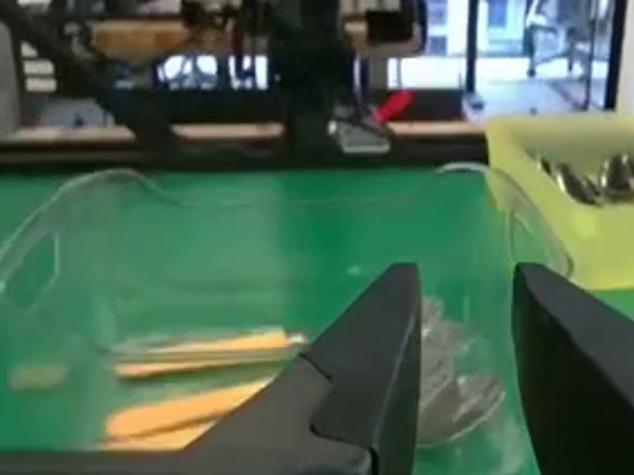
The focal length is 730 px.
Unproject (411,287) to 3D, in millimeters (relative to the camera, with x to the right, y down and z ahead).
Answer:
(13, 7, 96)

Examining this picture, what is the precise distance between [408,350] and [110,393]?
1.218 feet

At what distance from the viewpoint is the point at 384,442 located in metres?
0.062

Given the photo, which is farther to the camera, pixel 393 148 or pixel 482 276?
pixel 393 148

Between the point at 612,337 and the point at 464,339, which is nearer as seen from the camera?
the point at 612,337

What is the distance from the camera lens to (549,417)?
8.8 cm

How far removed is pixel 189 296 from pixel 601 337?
0.452 metres

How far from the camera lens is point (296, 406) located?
67mm

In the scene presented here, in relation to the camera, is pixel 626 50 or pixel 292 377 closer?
pixel 292 377

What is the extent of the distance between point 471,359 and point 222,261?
0.221 metres

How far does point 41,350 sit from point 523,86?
3.551 meters

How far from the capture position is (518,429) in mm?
371

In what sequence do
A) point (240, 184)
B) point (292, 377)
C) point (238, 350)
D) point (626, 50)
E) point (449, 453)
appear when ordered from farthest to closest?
point (626, 50) > point (240, 184) > point (238, 350) > point (449, 453) > point (292, 377)

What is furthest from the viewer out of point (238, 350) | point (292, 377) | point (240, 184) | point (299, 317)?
point (240, 184)

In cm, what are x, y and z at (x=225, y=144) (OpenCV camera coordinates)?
(-9.3, -9.7, 77.2)

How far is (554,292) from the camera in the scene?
0.302ft

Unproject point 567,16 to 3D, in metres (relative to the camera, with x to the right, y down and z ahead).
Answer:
(1.302, -1.144, 3.590)

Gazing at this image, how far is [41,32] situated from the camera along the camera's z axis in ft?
2.350

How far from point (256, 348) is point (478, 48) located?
3.543 meters

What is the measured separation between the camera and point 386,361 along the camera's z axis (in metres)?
0.075

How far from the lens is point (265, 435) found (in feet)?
0.206

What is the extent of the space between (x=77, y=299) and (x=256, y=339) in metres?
0.150

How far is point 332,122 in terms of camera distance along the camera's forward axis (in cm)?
74.6
